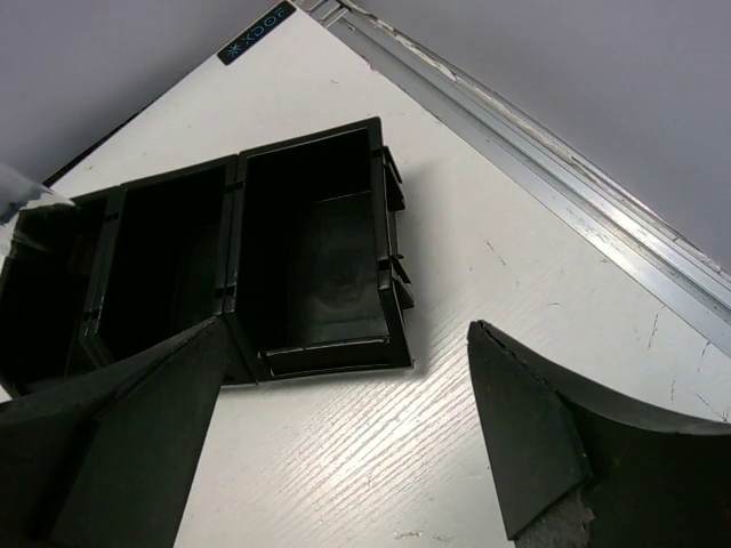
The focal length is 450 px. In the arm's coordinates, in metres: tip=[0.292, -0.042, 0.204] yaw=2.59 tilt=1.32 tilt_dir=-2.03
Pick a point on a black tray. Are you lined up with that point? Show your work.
Black tray: at (315, 291)
Where the gripper would land if lowered vertically: (445, 408)
Offset right in the picture ~ -0.102 m
Offset up in the picture ~ 0.099 m
Picture right, in the arm's axes = (cos(yaw), sin(yaw)) = (cos(2.59), sin(2.59)) = (-0.852, 0.524)
Picture up, in the arm's axes = (-sin(yaw), cos(yaw)) = (-0.524, -0.852)
Move = offset right * picture right + offset up * picture up = -0.102 * (-0.852, 0.524) + 0.099 * (-0.524, -0.852) = (0.035, -0.138) m
New position = tip + move = (0.292, -0.042) + (0.035, -0.138) = (0.327, -0.180) m
Length of the move = sqrt(0.035**2 + (-0.138)**2) = 0.142 m
Lined up (within 0.02 m)? 0.142 >= 0.02, so no
